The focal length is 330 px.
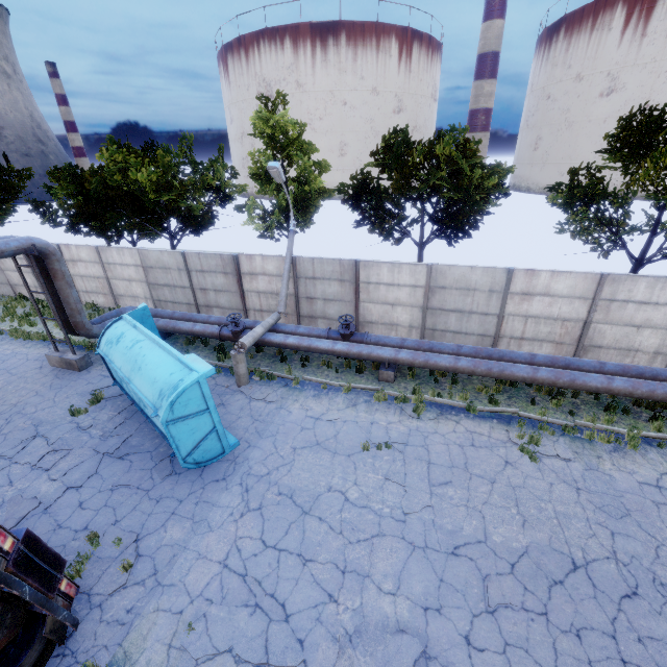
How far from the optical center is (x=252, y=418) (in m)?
10.9

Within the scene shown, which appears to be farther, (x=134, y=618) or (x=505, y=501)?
(x=505, y=501)

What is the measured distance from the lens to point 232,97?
75.7 m

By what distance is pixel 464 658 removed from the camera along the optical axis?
5527 millimetres

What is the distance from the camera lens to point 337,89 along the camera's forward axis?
66.2m

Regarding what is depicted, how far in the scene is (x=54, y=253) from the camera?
12.4 metres

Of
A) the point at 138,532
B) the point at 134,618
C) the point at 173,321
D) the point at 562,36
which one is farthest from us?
the point at 562,36

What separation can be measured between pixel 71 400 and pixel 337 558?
10862mm

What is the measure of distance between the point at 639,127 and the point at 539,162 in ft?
243

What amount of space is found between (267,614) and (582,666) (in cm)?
530

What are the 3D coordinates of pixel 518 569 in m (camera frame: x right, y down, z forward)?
(3.70, 4.73, 6.68)

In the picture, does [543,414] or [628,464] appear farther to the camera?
[543,414]

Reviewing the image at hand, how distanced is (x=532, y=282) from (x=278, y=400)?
1015 cm

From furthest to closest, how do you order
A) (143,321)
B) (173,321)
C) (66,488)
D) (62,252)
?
(62,252), (173,321), (143,321), (66,488)

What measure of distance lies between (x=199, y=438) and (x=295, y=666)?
515cm

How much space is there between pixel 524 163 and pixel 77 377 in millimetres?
92813

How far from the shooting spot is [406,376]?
12.8 m

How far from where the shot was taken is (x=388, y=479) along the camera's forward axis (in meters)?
8.66

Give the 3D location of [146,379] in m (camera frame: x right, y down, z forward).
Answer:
(-5.02, 1.24, 8.95)

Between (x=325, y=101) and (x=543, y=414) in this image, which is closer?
(x=543, y=414)

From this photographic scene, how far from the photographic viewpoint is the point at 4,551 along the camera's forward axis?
4.95 m

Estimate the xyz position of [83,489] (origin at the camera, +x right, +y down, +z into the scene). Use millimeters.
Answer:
(-6485, 4048, 8664)

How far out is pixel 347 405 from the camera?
37.2 feet
